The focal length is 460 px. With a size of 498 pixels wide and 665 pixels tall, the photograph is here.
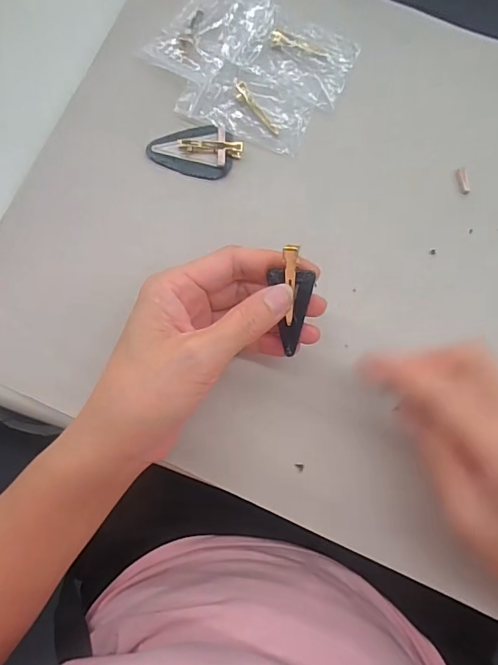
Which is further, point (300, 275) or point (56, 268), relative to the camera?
point (56, 268)

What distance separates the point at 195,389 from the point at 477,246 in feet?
0.727

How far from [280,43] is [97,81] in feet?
0.443

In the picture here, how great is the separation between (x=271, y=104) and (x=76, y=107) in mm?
138

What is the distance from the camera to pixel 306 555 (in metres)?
0.384

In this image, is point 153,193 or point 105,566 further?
point 105,566

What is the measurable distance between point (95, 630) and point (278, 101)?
0.425 meters

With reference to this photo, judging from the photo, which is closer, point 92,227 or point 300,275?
point 300,275

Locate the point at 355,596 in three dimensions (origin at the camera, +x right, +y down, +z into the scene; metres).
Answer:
(0.084, 0.209, 0.360)

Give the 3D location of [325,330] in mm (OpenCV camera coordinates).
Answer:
(49, -1, 291)

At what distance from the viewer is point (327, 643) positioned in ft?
1.023

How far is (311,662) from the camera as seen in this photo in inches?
11.77

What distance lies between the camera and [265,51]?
32.7cm

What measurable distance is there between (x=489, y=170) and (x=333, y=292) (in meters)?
0.140

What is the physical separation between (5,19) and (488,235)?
38.6 cm

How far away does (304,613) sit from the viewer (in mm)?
324

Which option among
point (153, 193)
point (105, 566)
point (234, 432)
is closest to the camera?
point (234, 432)

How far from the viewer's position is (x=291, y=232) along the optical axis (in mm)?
310

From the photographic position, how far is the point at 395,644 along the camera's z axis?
350mm

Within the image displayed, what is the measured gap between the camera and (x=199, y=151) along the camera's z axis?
31.3cm

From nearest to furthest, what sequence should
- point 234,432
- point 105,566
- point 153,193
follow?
point 234,432 → point 153,193 → point 105,566

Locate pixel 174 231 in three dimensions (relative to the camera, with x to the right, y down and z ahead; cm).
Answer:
(-5.0, -6.8, 30.7)

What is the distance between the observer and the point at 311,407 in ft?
0.926
